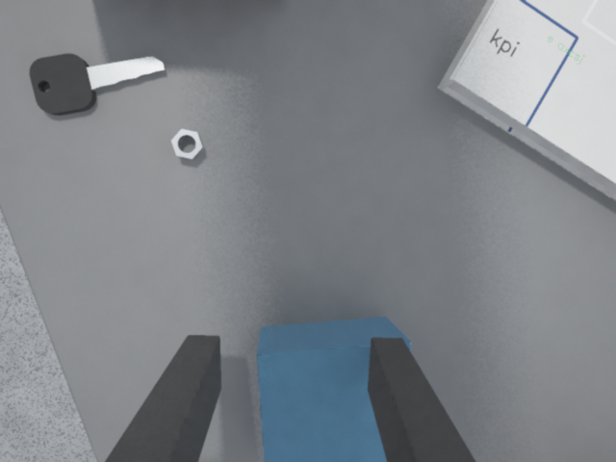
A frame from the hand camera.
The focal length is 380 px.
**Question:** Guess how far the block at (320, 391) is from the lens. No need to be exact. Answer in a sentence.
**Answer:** The distance from the camera to the block at (320, 391) is 5 inches.

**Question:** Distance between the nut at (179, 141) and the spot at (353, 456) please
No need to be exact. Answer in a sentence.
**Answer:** Measured point to point, the nut at (179, 141) and the spot at (353, 456) are 5 inches apart.

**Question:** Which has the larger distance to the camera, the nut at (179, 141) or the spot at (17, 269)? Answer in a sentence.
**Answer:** Checking the nut at (179, 141) against the spot at (17, 269), the farther from the camera turns out to be the spot at (17, 269).

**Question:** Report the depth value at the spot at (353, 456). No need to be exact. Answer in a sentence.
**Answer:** Looking through the camera, the spot at (353, 456) is about 5 inches away.

